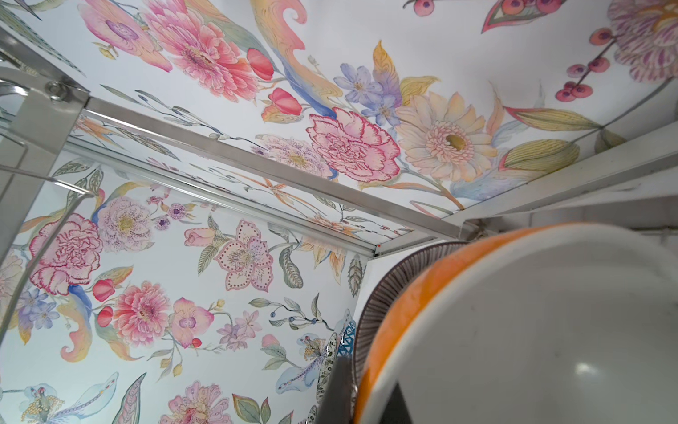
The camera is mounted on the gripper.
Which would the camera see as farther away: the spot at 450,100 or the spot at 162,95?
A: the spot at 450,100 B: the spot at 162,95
B

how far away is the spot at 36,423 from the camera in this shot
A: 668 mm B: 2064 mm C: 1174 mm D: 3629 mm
A

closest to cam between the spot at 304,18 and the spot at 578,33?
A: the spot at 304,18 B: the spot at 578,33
B

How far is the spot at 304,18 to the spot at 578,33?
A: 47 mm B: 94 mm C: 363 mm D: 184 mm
D

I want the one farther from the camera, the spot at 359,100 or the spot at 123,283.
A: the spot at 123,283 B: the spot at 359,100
A

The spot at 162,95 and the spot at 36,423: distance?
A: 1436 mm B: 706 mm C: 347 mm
B

